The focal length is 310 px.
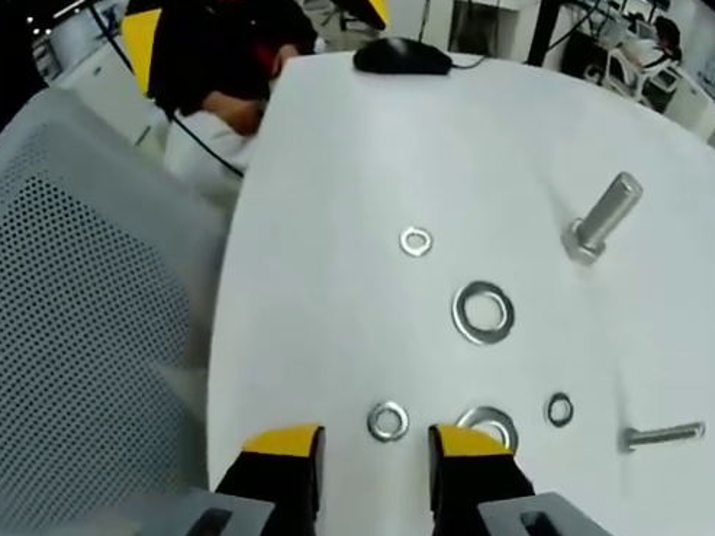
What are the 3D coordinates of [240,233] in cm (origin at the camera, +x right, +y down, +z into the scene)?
(-7.6, -2.3, 18.8)

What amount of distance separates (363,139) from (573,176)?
0.590ft

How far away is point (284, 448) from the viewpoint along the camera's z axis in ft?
0.28

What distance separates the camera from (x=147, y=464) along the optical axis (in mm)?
112

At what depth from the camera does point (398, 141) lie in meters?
0.23

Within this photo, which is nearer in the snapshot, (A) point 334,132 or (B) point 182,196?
(B) point 182,196

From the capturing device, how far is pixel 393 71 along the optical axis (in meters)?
0.29

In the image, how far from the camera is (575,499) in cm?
9.4

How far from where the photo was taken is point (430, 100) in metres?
0.26

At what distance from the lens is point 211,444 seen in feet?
0.41

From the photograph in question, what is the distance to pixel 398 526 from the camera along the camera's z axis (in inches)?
3.99

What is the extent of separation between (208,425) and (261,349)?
51 millimetres

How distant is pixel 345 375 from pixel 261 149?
18.9 cm

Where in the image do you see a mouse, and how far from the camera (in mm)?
(402,58), 277 mm

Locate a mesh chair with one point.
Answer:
[77,316]

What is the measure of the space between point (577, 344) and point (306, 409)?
15.2cm

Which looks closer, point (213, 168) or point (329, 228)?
point (329, 228)

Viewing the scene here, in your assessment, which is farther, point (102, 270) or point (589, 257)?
point (589, 257)

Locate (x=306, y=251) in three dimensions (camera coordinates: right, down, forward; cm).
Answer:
(-2.9, -1.0, 17.7)
